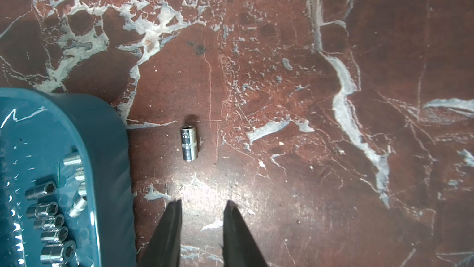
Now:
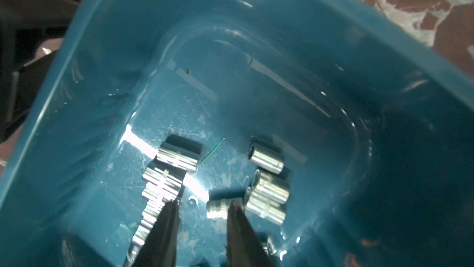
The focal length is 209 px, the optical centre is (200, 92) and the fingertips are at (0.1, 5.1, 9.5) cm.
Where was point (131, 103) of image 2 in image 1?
[1, 178]
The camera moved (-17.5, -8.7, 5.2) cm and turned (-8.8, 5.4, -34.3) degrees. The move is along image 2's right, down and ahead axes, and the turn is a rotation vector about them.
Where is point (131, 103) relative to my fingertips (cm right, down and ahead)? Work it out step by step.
In image 1: (1, 178)
Lens distortion: small
With the camera's turn undone = (1, 178) rotated by (8.8, -5.4, 34.3) degrees = (-45, 8)
Shift in x = -45 − 131 = -176 px
Pixels from centre = -45 − 200 = -245 px
Depth = (focal length × move right − pixels from centre × move ahead) / shift = (209 × (-17.5) − (-245) × 5.2) / (-176) = (-3657.5 − (-1274)) / (-176) = -2383.5 / (-176) = 13.5 cm
Right of the camera = (x − centre x) × depth / focal length = (131 − 200) × 13.5 / 209 = -4.5 cm
Down from the camera = (y − centre y) × depth / focal length = (103 − 92) × 13.5 / 209 = 0.7 cm
Offset = (right, down, depth) − fingertips = (-4.5, 0.7, 13.5) − (0.1, 5.1, 9.5) = (-4.6, -4.4, 4.0) cm
Is that point where the fingertips would close? no
